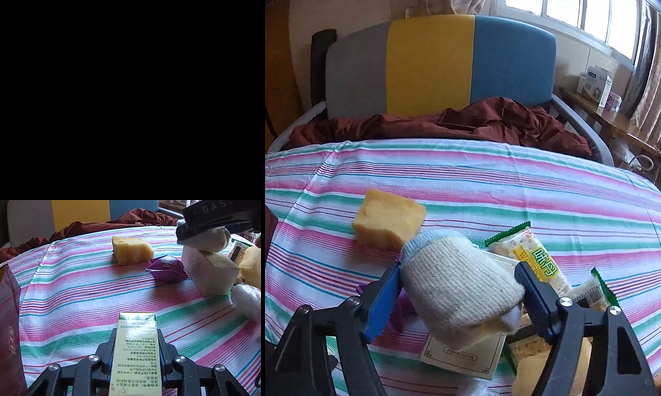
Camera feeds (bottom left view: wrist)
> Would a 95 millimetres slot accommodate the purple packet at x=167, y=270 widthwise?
yes
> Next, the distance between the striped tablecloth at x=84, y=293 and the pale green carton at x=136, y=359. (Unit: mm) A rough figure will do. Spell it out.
one hundred nineteen millimetres
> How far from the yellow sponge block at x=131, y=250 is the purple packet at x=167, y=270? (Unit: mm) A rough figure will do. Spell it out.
seventy-four millimetres
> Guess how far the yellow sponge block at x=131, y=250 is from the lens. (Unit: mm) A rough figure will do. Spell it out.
two hundred six millimetres
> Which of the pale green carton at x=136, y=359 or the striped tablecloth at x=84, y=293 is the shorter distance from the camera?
the pale green carton
